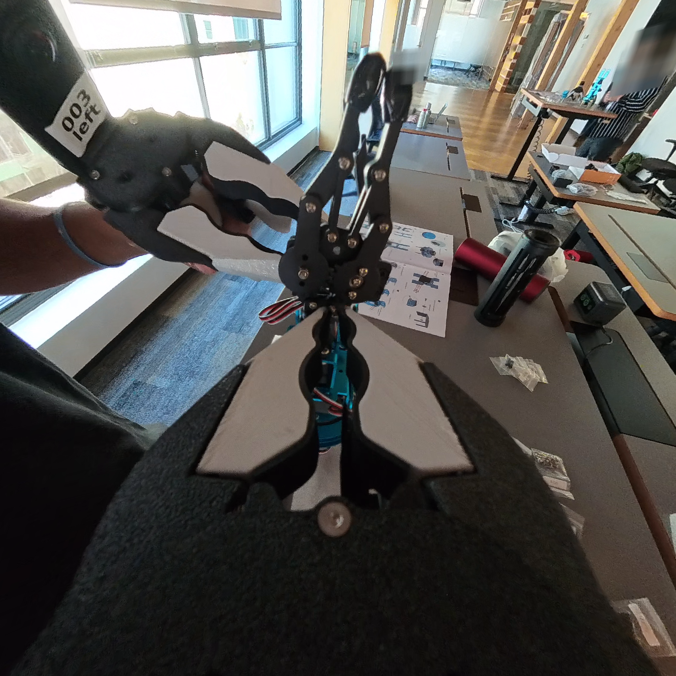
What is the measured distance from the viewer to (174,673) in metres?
0.04

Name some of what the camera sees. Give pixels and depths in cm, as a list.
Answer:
- red tube [475, 256]: 65.8 cm
- instruction sheet [413, 278]: 64.3 cm
- black cylinder [512, 278]: 49.1 cm

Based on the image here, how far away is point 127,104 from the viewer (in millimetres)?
1749

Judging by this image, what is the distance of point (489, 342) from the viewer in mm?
537

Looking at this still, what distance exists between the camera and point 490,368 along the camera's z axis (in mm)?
495

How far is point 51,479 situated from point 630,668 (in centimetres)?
35.7

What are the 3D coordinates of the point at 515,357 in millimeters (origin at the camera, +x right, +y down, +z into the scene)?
(320, 35, 510)

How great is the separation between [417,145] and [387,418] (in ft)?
11.50

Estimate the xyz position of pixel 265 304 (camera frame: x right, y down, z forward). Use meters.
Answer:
(-0.530, -0.250, 2.088)

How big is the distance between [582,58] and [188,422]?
802.0cm

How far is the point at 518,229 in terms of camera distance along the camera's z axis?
323.3 cm

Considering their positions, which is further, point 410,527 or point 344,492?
point 344,492

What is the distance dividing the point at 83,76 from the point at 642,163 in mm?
6759

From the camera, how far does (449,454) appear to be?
2.63 inches

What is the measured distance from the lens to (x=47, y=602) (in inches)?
8.61

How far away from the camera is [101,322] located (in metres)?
1.59

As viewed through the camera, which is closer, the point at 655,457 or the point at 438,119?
the point at 655,457
